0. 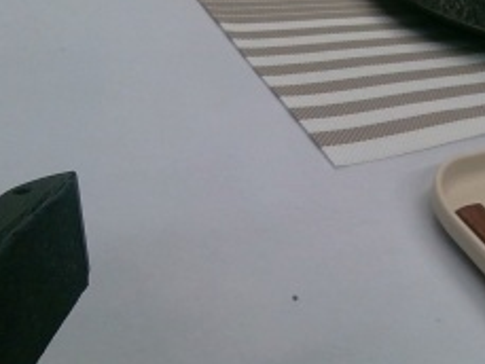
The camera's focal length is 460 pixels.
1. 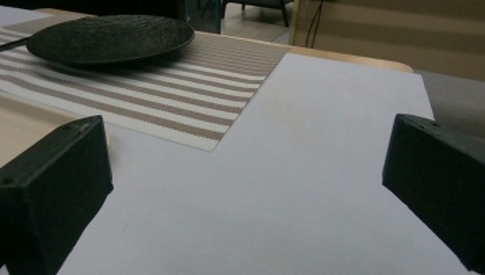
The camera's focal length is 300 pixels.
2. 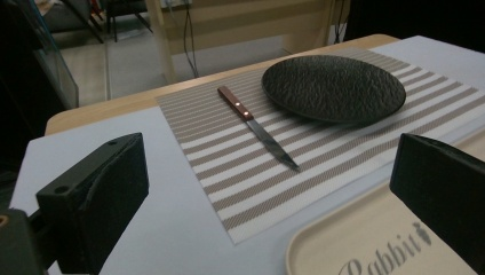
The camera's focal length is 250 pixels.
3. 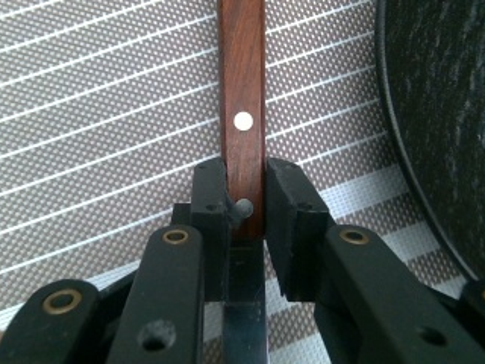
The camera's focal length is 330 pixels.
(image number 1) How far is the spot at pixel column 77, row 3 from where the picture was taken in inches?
43.0 in

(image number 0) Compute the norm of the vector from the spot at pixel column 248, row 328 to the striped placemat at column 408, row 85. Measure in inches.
7.8 in

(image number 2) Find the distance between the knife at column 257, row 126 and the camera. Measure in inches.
13.1 in

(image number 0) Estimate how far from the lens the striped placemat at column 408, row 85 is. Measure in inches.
11.2 in

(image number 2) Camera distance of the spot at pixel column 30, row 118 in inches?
42.0 in

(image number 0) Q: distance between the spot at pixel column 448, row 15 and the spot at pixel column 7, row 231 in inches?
13.7 in

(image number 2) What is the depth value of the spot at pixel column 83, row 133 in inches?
13.5 in

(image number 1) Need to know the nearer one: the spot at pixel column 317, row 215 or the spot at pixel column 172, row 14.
the spot at pixel column 317, row 215

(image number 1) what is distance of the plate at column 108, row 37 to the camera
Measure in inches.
15.9 in

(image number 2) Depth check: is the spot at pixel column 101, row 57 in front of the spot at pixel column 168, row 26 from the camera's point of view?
nope

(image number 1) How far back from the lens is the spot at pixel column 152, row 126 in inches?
9.6 in

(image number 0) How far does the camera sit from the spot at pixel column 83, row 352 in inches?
5.7 in

